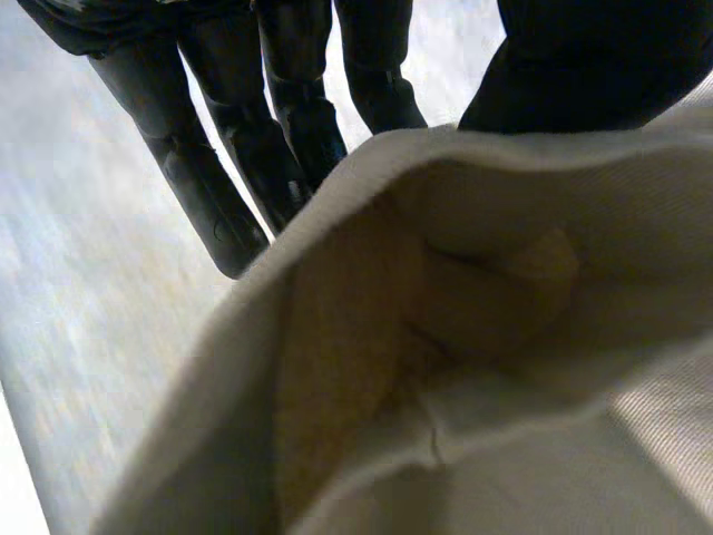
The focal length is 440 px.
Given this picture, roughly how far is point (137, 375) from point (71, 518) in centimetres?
25.8

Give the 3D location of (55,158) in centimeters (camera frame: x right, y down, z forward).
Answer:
(-55.9, -20.8, 80.1)

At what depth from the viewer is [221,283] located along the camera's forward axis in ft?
2.432

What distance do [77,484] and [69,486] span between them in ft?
0.047

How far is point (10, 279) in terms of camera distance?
2.579 ft

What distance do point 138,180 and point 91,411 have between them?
41.1 centimetres

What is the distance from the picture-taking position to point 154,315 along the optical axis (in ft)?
2.457

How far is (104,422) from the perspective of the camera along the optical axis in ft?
2.417

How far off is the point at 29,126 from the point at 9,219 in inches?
7.00

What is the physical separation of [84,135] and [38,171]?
0.108 metres

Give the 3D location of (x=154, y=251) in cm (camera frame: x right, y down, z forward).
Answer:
(-35.6, -3.5, 76.2)

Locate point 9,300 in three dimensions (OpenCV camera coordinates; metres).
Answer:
(-0.628, 0.053, 0.782)

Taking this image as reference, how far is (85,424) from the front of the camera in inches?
29.16

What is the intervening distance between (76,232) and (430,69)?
0.687 meters

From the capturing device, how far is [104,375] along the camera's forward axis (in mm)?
747

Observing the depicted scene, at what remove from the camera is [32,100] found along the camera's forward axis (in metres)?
0.817

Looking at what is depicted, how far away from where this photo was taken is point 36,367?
2.502ft

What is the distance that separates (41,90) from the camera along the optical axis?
0.817 m
